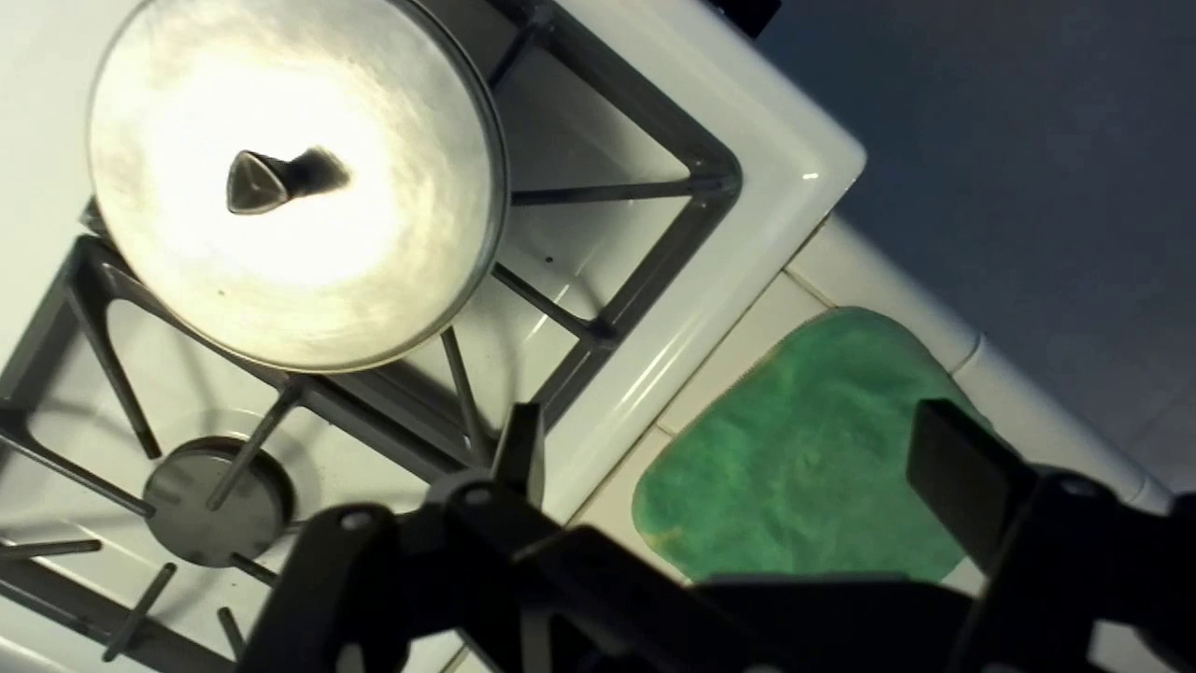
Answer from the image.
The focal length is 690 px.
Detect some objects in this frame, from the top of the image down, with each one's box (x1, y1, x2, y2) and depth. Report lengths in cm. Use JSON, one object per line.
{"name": "metal pot lid", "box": [89, 0, 508, 372], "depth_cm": 26.4}
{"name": "white gas stove", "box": [0, 0, 863, 671], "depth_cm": 38.3}
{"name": "green cutting board", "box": [632, 308, 988, 580], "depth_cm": 40.8}

